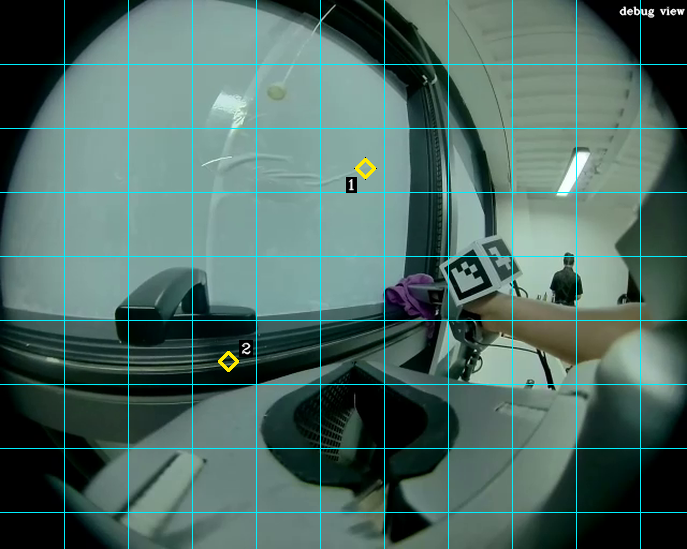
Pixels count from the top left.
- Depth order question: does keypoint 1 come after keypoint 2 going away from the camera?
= yes
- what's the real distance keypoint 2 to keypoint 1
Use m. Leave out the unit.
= 0.347
